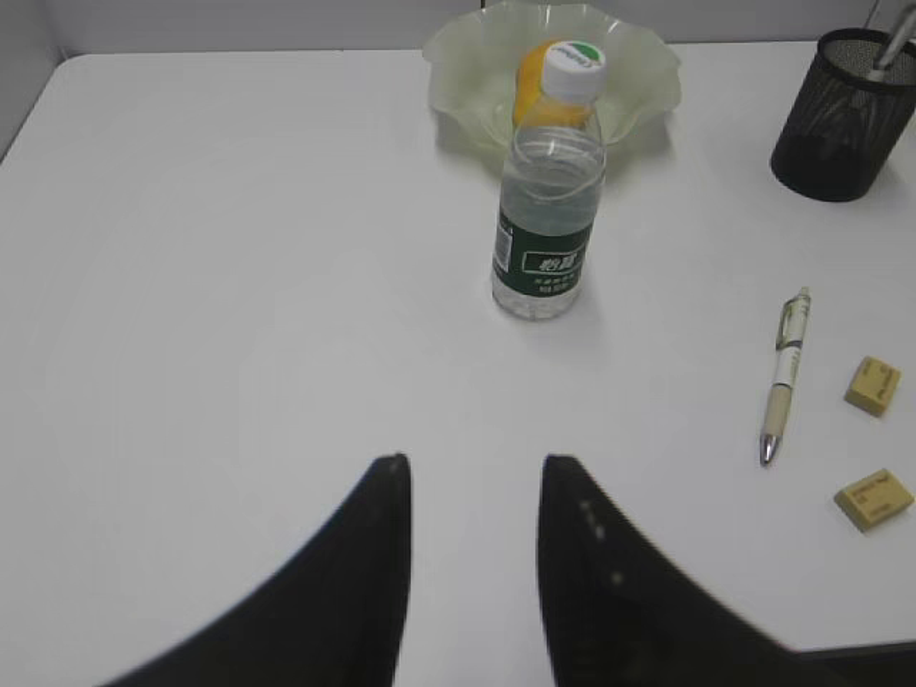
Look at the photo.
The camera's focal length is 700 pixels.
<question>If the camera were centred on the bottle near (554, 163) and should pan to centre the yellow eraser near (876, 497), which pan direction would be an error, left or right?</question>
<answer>left</answer>
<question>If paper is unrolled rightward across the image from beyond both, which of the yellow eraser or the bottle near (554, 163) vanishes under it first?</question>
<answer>the bottle</answer>
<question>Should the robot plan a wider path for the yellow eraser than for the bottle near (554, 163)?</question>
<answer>no</answer>
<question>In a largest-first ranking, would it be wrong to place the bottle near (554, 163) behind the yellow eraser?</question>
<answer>yes</answer>
